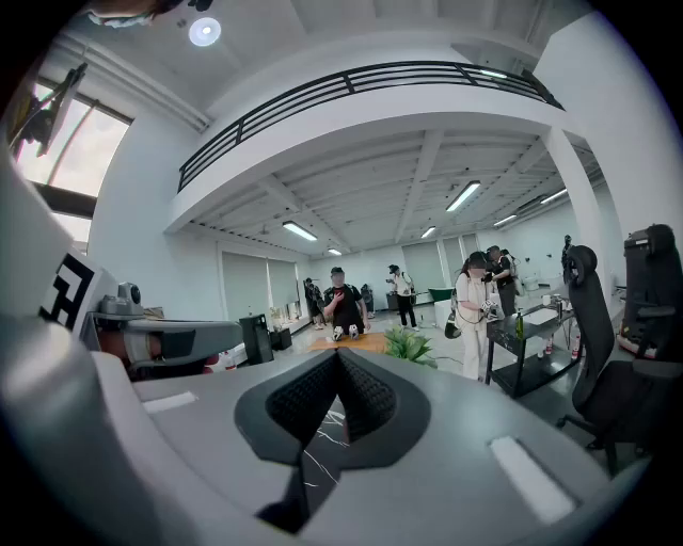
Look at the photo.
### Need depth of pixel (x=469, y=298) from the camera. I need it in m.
About 1.482 m from the camera.

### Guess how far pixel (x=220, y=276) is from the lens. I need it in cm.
284.7 cm or so.

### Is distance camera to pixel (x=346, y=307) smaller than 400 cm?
yes

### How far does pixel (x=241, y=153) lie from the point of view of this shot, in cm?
Somewhere near 128.1 cm.

